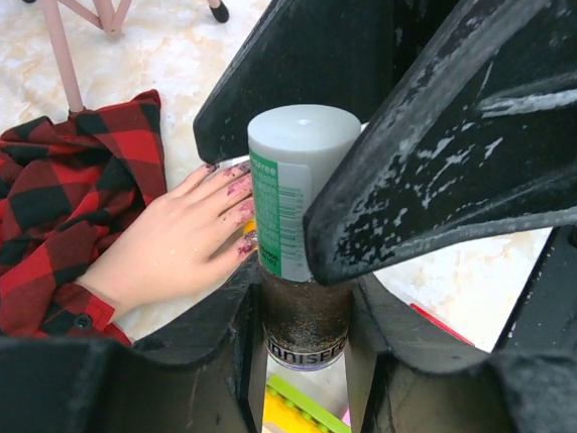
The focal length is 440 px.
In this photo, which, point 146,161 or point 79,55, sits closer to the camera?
point 146,161

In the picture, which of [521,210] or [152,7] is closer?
[521,210]

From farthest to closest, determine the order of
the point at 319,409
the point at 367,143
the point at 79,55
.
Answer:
1. the point at 79,55
2. the point at 319,409
3. the point at 367,143

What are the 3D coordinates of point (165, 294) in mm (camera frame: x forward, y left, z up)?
(356, 98, -62)

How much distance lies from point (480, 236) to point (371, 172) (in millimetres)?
30

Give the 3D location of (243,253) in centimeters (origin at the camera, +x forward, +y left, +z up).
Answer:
(37.7, 3.8, -3.2)

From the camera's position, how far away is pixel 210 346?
0.238ft

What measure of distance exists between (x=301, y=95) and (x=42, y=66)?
50.7 centimetres

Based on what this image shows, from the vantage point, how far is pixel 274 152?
8.0 centimetres

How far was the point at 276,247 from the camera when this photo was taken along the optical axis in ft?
0.308

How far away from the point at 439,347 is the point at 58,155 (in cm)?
41.8

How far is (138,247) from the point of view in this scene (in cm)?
35.0

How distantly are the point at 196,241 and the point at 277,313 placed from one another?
262 millimetres

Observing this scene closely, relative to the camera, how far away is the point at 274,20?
0.105m

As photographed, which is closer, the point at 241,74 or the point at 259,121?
the point at 259,121

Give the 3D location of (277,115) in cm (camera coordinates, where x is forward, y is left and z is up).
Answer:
(8.9, 0.2, 2.1)

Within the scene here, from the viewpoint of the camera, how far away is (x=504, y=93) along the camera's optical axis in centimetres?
6.7

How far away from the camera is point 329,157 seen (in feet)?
0.263

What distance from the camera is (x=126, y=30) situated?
541 mm

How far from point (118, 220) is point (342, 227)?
0.360 meters

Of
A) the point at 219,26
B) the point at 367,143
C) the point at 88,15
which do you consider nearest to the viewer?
the point at 367,143

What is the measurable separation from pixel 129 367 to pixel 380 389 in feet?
0.134

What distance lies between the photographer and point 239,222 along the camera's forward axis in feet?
1.236
